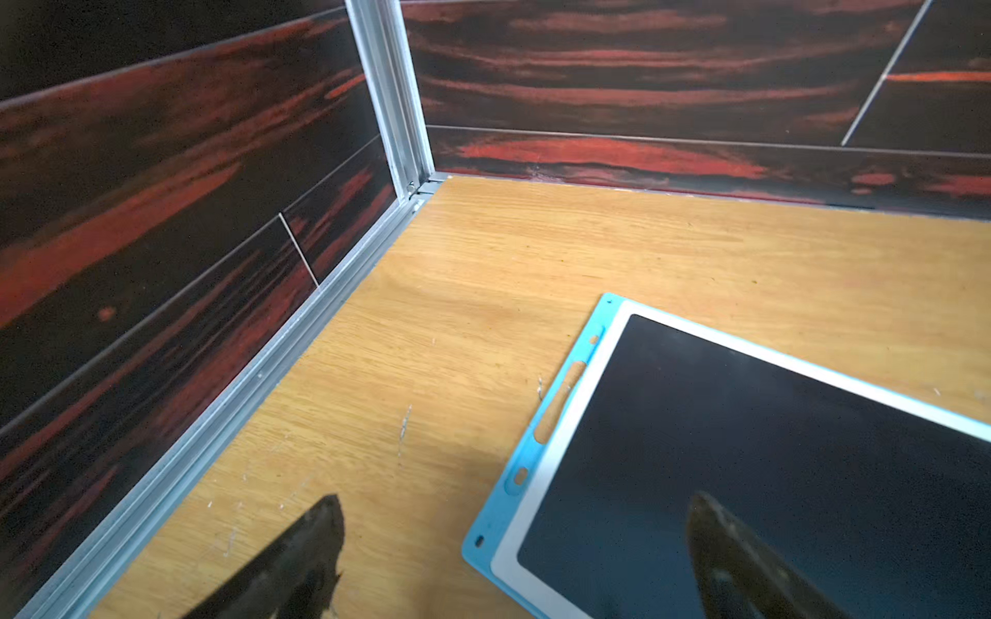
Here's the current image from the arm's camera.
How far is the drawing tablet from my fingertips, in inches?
5.7 in
